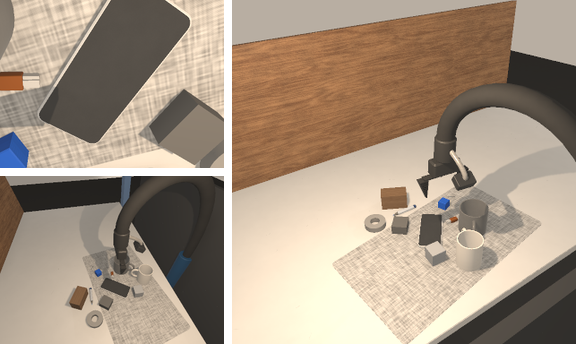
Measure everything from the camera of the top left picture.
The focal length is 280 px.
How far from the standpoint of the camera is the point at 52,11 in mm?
230

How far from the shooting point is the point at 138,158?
31.4cm

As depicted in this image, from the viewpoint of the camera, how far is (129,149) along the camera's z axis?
0.31 m

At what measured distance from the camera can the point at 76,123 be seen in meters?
0.27

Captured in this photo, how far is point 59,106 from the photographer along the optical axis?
258 millimetres
